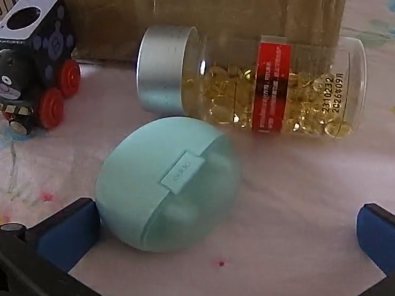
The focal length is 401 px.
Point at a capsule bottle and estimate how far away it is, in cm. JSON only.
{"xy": [259, 86], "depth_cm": 15.0}
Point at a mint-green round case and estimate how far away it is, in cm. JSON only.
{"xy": [168, 183], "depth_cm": 12.0}
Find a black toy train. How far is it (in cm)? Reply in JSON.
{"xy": [32, 73], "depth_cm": 16.1}
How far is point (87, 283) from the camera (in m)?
0.131
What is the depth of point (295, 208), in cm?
15.5
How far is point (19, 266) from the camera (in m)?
0.069
